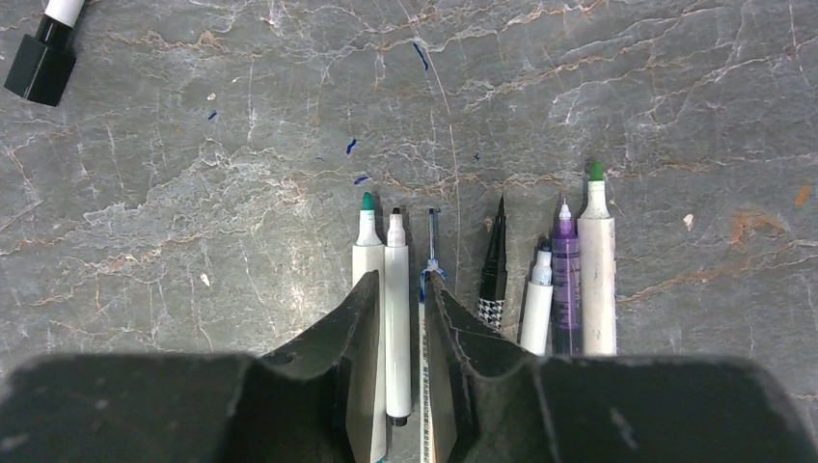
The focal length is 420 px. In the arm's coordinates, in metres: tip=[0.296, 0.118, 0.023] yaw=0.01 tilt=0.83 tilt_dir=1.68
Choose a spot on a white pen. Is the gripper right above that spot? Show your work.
White pen: at (395, 265)
Spot straight below the gripper: (404, 275)
Gap right in the picture ≈ -0.003 m
Gap up in the picture ≈ 0.004 m
Picture right, in the arm's axes = (cos(yaw), sin(yaw)) = (cos(0.01), sin(0.01)) = (1.000, 0.010)
Picture up, in the arm's axes = (-sin(yaw), cos(yaw)) = (-0.010, 1.000)
Move = gap right × picture right + gap up × picture up = -0.003 × (1.000, 0.010) + 0.004 × (-0.010, 1.000) = (-0.003, 0.004) m
Goal = tip + move = (0.296, 0.118) + (-0.003, 0.004) = (0.293, 0.122) m
Distance to move = √((-0.003)² + 0.004²) = 0.005 m
Lined up (within 0.02 m)? 0.005 < 0.02, so yes
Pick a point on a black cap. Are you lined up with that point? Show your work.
Black cap: at (40, 69)
Spot straight below the gripper: (404, 275)
Gap right in the picture ≈ -0.142 m
Gap up in the picture ≈ 0.080 m
Picture right, in the arm's axes = (cos(yaw), sin(yaw)) = (cos(0.01), sin(0.01)) = (1.000, 0.010)
Picture up, in the arm's axes = (-sin(yaw), cos(yaw)) = (-0.010, 1.000)
Move = gap right × picture right + gap up × picture up = -0.142 × (1.000, 0.010) + 0.080 × (-0.010, 1.000) = (-0.143, 0.079) m
Goal = tip + move = (0.296, 0.118) + (-0.143, 0.079) = (0.153, 0.197) m
Distance to move = √((-0.143)² + 0.079²) = 0.163 m
Lined up (within 0.02 m)? 0.163 ≥ 0.02, so no
